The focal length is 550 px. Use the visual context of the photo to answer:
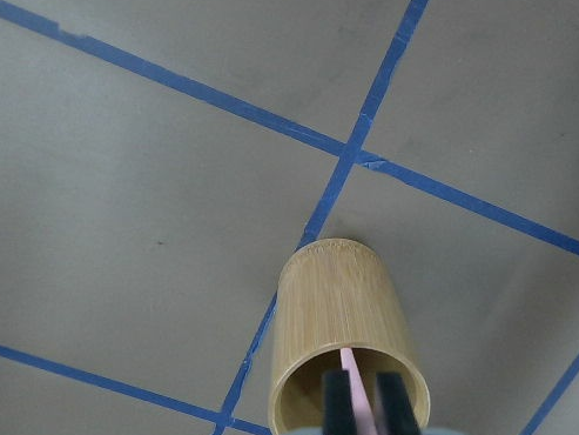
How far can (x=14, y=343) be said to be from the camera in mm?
413

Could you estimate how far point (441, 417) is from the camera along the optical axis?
0.436 m

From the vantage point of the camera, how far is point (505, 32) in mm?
321

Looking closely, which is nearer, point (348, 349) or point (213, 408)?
point (348, 349)

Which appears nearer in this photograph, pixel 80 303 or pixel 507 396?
pixel 80 303

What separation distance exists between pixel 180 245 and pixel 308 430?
26.4cm

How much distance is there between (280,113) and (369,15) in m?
0.079

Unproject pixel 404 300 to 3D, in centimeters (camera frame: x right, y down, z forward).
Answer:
(8.4, 6.0, 39.4)

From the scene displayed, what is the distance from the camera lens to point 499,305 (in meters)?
0.395

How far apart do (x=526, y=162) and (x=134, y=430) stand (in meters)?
0.358

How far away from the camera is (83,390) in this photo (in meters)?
0.429

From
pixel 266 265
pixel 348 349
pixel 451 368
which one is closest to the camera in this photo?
pixel 348 349

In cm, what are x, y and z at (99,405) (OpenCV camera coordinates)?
(-14.7, 14.5, 43.4)

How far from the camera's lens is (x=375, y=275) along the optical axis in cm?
34.2

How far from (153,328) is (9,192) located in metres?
0.134

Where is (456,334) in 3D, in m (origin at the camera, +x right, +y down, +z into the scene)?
(0.125, 0.088, 0.405)

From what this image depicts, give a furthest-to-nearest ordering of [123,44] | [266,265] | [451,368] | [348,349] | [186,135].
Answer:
1. [451,368]
2. [266,265]
3. [186,135]
4. [123,44]
5. [348,349]

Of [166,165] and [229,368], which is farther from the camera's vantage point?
[229,368]

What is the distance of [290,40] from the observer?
325mm

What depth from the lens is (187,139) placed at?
13.80 inches

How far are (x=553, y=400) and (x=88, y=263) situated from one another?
371 millimetres

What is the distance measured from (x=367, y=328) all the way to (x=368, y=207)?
0.110 metres

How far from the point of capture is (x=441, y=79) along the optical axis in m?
0.332
